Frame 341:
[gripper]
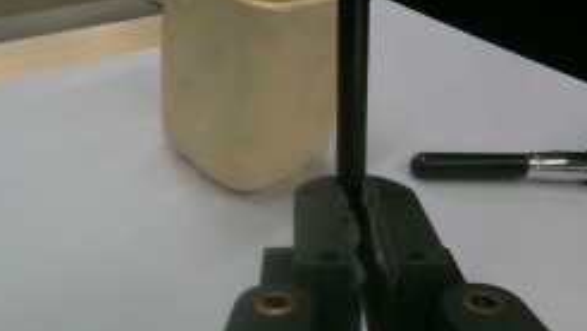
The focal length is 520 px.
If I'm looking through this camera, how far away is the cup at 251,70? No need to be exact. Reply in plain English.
I'd estimate 24 centimeters.

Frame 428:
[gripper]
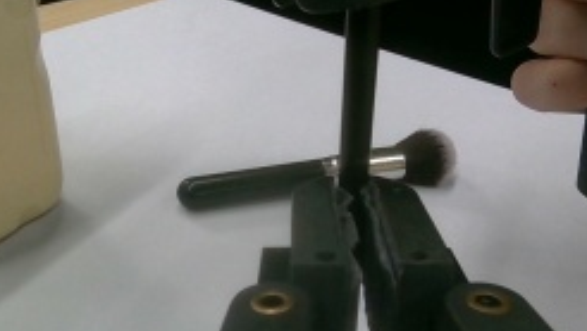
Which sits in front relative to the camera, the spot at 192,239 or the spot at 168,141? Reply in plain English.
The closer one is the spot at 192,239.

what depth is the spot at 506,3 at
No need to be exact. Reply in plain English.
Roughly 13 centimeters from the viewpoint.

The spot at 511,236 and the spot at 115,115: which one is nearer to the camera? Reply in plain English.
That's the spot at 511,236.

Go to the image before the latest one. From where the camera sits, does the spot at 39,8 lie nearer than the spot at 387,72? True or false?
False.

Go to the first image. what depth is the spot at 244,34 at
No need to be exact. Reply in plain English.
Close to 23 centimeters.

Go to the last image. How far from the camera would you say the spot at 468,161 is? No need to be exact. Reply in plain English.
Maybe 34 centimeters.

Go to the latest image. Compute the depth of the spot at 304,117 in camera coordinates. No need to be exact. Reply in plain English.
It's about 36 centimeters away.

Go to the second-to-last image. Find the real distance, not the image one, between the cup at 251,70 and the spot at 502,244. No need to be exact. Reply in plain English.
About 17 centimeters, straight-line.

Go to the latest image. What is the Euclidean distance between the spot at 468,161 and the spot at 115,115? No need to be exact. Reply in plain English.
I'd say 23 centimeters.

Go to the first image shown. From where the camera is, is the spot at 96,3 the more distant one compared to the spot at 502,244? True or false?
True.

